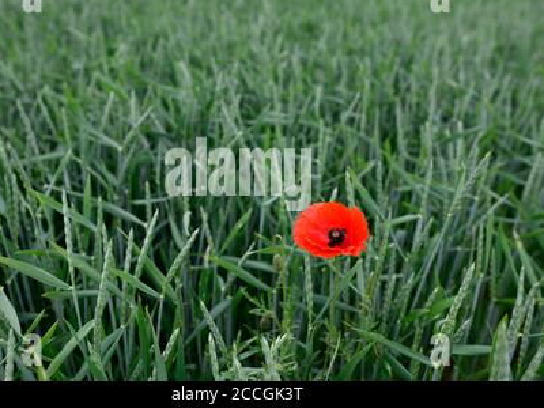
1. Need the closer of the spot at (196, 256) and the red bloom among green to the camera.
Of the spot at (196, 256) and the red bloom among green, the lower depth value goes to the red bloom among green.
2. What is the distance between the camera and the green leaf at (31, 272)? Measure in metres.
The green leaf at (31, 272) appears at a camera distance of 1.040 metres.
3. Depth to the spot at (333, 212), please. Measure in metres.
The depth of the spot at (333, 212) is 1.008 metres.
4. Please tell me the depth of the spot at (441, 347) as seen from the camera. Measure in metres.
Relative to the camera, the spot at (441, 347) sits at a depth of 1.016 metres.
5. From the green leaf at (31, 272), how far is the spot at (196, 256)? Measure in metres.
distance from the green leaf at (31, 272) to the spot at (196, 256) is roughly 0.331 metres
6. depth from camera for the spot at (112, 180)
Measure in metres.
From the viewpoint of this photo, the spot at (112, 180) is 1.367 metres away.
